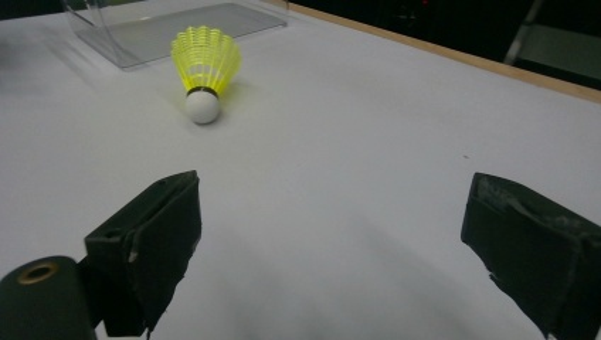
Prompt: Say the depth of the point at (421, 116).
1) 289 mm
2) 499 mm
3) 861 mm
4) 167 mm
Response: 1

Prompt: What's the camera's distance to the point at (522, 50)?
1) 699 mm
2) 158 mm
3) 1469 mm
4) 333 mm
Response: 3

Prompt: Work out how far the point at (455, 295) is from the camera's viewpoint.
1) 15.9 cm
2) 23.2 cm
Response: 1

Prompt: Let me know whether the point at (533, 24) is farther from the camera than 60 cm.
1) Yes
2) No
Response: 1

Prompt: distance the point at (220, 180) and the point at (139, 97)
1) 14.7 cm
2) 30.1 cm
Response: 1

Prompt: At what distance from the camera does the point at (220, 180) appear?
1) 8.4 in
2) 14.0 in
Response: 1

